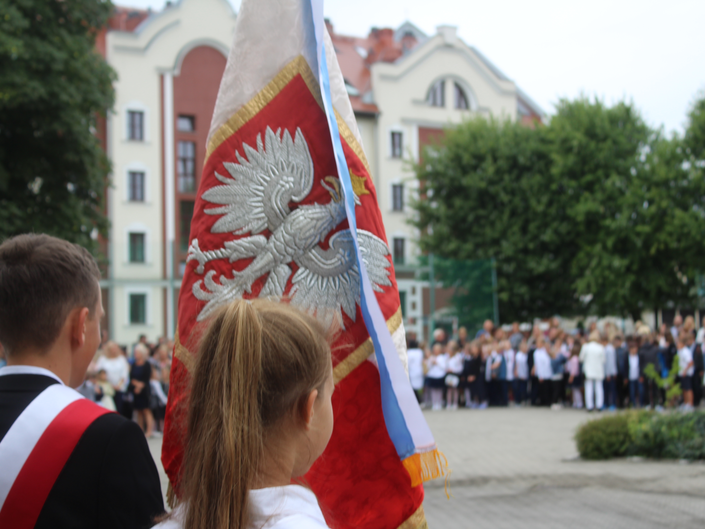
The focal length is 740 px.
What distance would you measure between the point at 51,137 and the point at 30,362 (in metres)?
20.8

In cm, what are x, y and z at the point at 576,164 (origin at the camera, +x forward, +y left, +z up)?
(2550, -780, 348)

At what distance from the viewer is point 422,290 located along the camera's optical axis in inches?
935

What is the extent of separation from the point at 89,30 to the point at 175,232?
14492mm

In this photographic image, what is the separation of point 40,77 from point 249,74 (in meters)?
19.7

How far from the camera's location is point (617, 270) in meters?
24.1

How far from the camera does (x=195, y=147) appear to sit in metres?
36.3

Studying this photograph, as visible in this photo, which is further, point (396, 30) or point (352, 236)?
point (396, 30)

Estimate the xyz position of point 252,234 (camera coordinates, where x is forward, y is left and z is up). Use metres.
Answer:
(2.32, 0.32, 0.10)

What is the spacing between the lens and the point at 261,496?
1314 mm

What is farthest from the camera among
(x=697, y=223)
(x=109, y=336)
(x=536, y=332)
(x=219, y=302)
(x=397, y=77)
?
(x=397, y=77)

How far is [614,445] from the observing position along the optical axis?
10.3 metres

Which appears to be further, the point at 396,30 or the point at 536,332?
the point at 396,30

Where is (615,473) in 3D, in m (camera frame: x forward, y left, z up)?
(9.22, -3.32, -2.64)

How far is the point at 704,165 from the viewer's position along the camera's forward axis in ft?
75.8

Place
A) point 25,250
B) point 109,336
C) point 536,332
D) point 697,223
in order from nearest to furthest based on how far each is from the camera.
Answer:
point 25,250 < point 536,332 < point 697,223 < point 109,336

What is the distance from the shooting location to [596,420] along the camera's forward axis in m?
10.7

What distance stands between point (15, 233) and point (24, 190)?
2.46 meters

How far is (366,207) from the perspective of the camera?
236 cm

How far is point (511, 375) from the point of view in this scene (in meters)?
18.2

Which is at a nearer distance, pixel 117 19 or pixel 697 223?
pixel 697 223

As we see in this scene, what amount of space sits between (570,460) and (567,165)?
16844 millimetres

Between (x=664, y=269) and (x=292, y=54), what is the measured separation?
24.4m
